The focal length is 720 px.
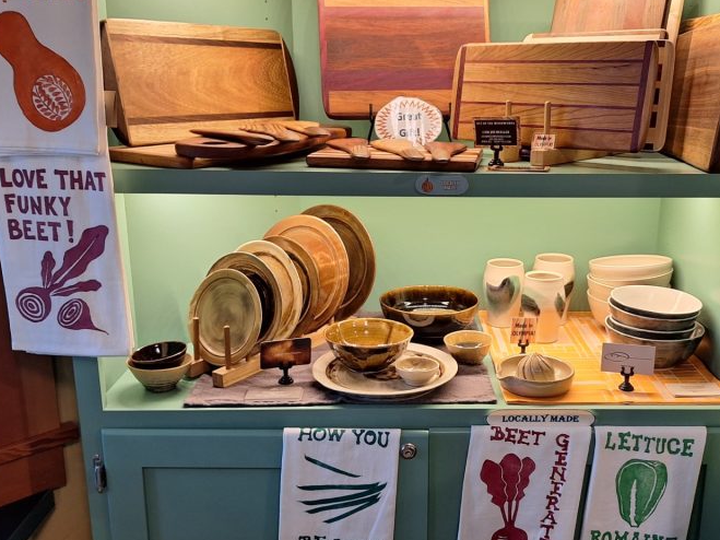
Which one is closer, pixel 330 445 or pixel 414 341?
pixel 330 445

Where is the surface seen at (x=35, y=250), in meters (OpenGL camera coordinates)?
(-0.62, 0.04, -1.45)

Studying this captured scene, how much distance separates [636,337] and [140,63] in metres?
1.23

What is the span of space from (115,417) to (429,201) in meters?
0.92

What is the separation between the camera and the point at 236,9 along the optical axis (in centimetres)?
179

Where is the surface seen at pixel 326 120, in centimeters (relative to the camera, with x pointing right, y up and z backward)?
(-9, 39, -189)

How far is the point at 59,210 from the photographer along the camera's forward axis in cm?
143

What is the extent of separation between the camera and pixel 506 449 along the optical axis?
57.9 inches

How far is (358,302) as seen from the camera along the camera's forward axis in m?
1.88

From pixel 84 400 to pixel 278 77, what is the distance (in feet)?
2.85

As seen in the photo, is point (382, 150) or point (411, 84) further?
point (411, 84)

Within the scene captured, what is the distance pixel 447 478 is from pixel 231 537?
0.49 meters

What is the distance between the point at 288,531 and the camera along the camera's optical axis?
5.06ft

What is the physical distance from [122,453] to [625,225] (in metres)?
1.35

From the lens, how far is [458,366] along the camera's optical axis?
1640 millimetres

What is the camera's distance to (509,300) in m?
1.79

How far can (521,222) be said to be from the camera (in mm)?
1903

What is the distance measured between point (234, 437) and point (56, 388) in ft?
1.47

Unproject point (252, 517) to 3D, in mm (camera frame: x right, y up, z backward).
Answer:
(-228, -532, -1571)

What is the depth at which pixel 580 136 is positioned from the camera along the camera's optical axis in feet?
4.93

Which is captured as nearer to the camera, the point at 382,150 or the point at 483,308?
the point at 382,150
